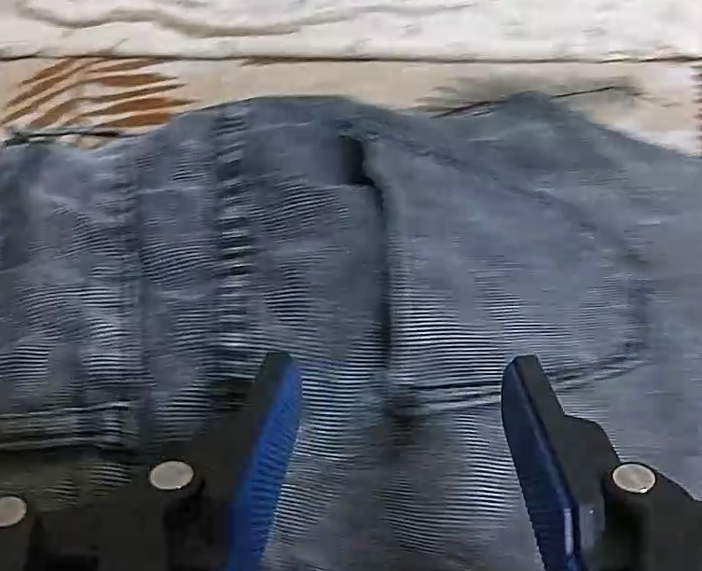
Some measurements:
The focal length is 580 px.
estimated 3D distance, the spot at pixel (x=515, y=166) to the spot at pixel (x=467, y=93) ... 10.5 cm.
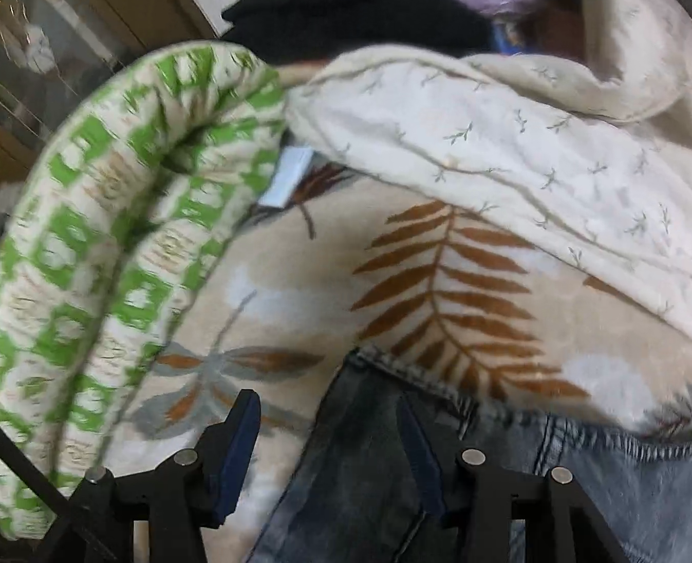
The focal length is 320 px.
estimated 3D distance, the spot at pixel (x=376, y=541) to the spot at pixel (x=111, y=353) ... 21.4 cm.
